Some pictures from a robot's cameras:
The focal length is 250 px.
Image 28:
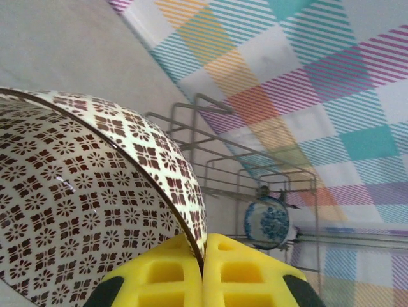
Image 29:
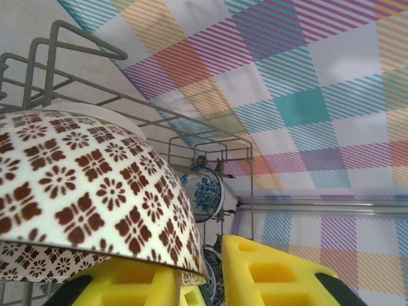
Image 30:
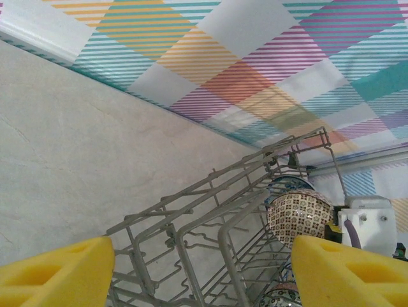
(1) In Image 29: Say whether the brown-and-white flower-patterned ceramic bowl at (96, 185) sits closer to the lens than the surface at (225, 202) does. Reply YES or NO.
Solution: YES
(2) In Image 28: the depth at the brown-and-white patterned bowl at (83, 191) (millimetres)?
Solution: roughly 140 millimeters
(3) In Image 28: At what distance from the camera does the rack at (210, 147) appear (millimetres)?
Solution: roughly 614 millimeters
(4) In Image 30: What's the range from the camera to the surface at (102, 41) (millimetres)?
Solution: roughly 322 millimeters
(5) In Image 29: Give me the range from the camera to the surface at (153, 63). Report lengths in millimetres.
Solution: roughly 495 millimeters
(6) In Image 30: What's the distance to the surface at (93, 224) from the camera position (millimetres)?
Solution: roughly 322 millimeters
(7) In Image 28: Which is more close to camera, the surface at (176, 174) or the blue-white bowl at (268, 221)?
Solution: the surface at (176, 174)
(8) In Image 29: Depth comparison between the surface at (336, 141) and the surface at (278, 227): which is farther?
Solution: the surface at (278, 227)
